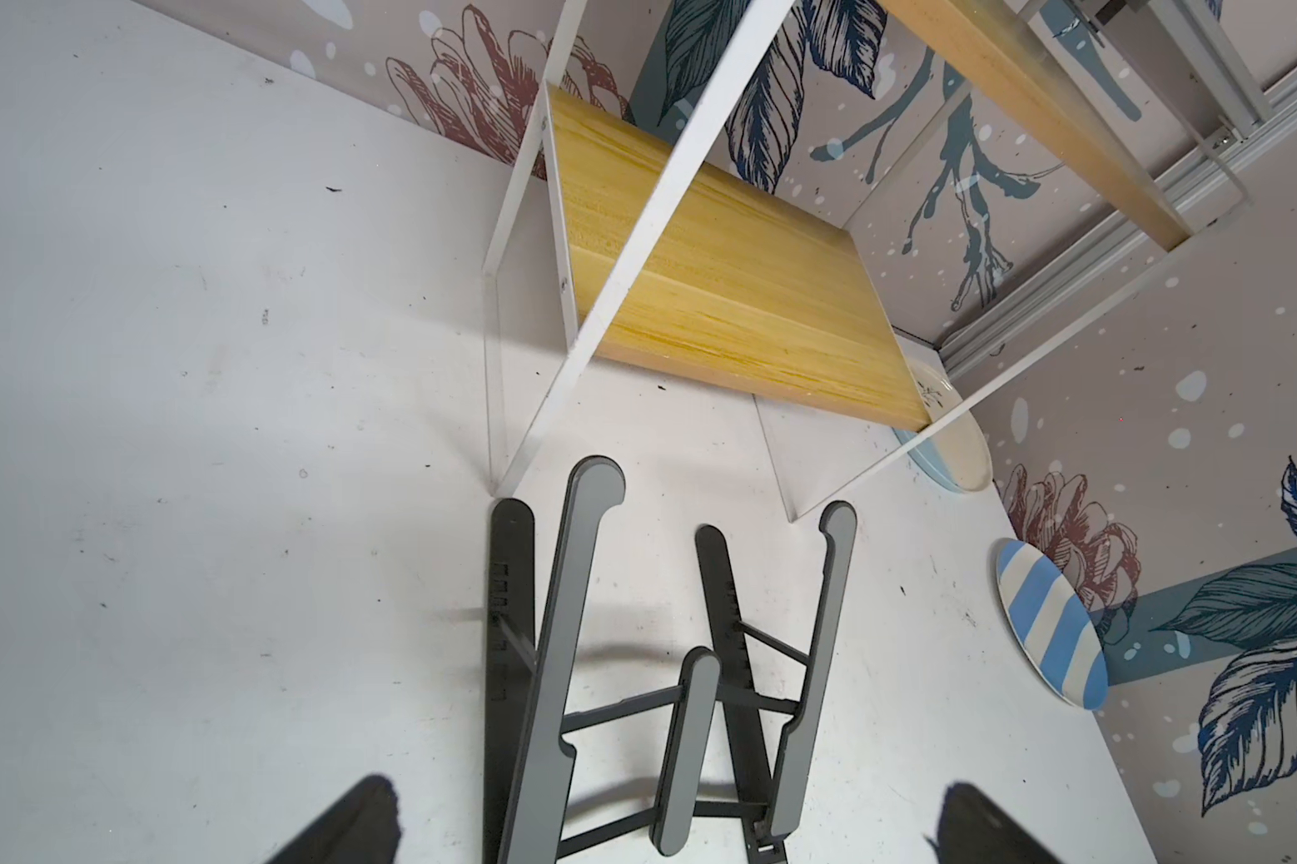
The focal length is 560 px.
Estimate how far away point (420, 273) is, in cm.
44.5
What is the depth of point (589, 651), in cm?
37.6
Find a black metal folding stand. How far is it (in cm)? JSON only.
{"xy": [530, 759], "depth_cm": 26.6}
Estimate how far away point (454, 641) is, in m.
0.335
